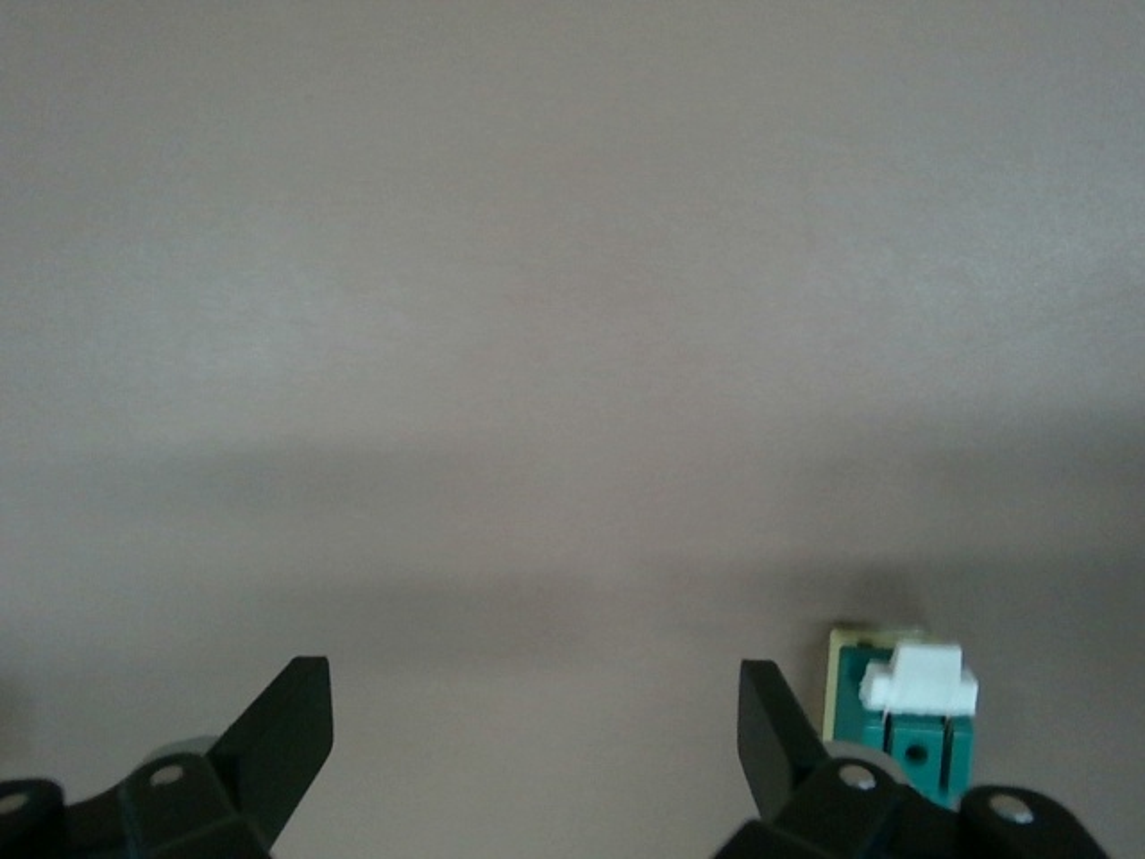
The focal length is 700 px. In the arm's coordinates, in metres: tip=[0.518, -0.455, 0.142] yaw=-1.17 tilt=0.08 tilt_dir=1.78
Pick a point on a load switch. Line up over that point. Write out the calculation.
Load switch: pixel (904, 707)
Spot straight below the gripper: (581, 551)
Offset right in the picture ≈ 0.124 m
Offset up in the picture ≈ -0.048 m
Picture right, in the arm's axes = (cos(yaw), sin(yaw)) = (cos(-1.17), sin(-1.17)) = (0.390, -0.921)
Picture up, in the arm's axes = (-sin(yaw), cos(yaw)) = (0.921, 0.390)
Move = offset right × picture right + offset up × picture up = 0.124 × (0.390, -0.921) + (-0.048) × (0.921, 0.390) = (0.004, -0.133) m
New position = tip + move = (0.518, -0.455) + (0.004, -0.133) = (0.522, -0.588) m
Length of the move = √(0.004² + (-0.133)²) = 0.133 m
Already lined up (within 0.02 m)? 0.133 ≥ 0.02, so no
